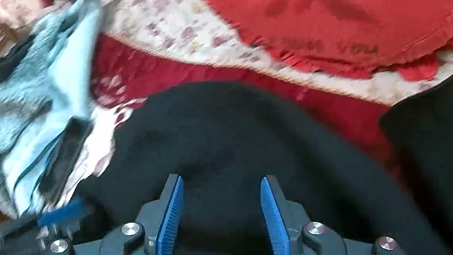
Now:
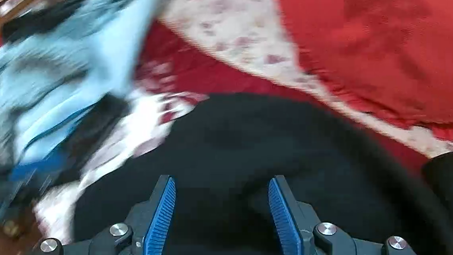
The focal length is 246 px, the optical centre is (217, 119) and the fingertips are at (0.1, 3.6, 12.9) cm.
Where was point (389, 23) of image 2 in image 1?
out of view
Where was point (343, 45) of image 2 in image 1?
[265, 7]
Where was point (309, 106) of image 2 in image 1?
[241, 83]
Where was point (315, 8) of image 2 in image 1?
out of view
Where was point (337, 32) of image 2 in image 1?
out of view
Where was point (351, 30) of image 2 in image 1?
out of view
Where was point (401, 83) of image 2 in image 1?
[341, 29]
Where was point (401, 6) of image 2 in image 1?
out of view
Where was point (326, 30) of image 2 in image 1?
out of view
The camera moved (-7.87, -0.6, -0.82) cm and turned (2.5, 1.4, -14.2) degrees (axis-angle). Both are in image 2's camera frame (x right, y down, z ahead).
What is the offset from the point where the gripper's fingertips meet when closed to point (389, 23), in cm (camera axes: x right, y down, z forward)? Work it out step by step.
Match in image 1: out of view, so can't triangulate
Estimated depth ≈ 20.1 cm
Right of the camera ≈ 18.4 cm
Down from the camera ≈ -10.3 cm
Offset = (right, down, depth) - fingertips = (18.4, -10.3, 20.1) - (0.1, 3.6, 12.9) = (18.3, -13.9, 7.2) cm
Between the fingers? no
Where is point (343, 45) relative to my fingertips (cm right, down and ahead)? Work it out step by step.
Match in image 1: (265, 7)
Lens distortion: too large to triangulate
Estimated depth ≈ 26.0 cm
Right of the camera ≈ 15.2 cm
Down from the camera ≈ -8.9 cm
Offset = (right, down, depth) - fingertips = (15.2, -8.9, 26.0) - (0.1, 3.6, 12.9) = (15.1, -12.5, 13.1) cm
Between the fingers? no
